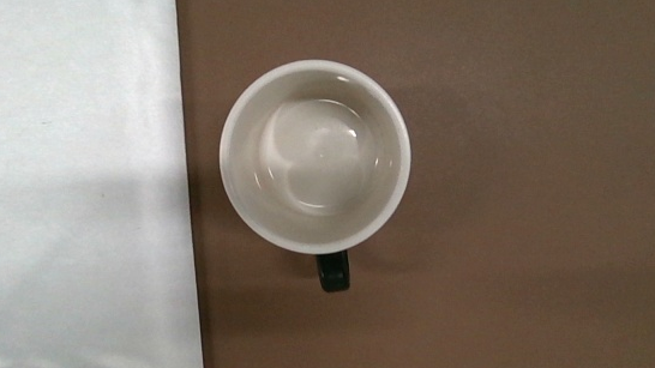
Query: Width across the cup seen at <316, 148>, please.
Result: Approx. 9.5 centimetres
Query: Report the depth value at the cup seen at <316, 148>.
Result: Approx. 31.3 centimetres
